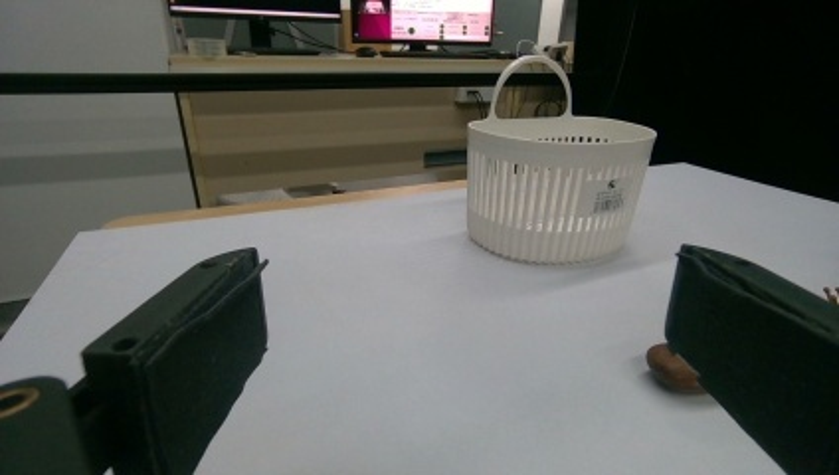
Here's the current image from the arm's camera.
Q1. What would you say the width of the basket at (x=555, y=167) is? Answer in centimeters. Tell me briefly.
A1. The true width of the basket at (x=555, y=167) is 14.4 cm.

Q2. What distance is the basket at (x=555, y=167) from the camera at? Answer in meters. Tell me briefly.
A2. Looking through the camera, the basket at (x=555, y=167) is about 0.311 m away.

